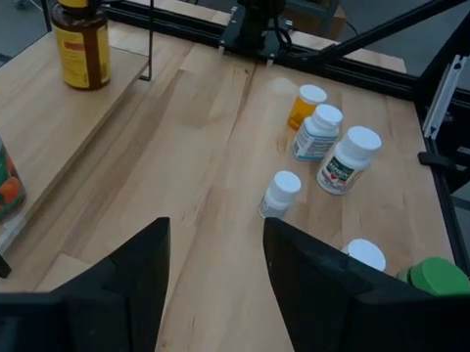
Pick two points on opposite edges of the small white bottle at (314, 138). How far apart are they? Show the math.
Physical size ≈ 9.0 cm
Opposite edges: (303, 159), (333, 106)
Apparent size = √((333 − 303)² + (159 − 106)²) = 61 px
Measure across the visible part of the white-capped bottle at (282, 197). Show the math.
Physical size ≈ 3.3 cm
Opposite edges: (267, 189), (291, 203)
Apparent size = √((291 − 267)² + (203 − 189)²) = 28 px
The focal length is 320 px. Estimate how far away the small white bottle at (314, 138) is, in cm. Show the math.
Depth = focal length × physical size / apparent size = 320 × 9.0 / 61 = 47.2 cm
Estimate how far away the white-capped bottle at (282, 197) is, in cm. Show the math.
Depth = focal length × physical size / apparent size = 320 × 3.3 / 28 = 37.7 cm
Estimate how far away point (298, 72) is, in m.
0.686
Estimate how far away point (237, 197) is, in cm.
44.9
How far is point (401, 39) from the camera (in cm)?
250.0
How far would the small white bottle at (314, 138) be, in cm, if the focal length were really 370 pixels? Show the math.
Depth = focal length × physical size / apparent size = 370 × 9.0 / 61 = 54.6 cm
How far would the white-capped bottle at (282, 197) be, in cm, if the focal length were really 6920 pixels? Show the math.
Depth = focal length × physical size / apparent size = 6920 × 3.3 / 28 = 815.6 cm
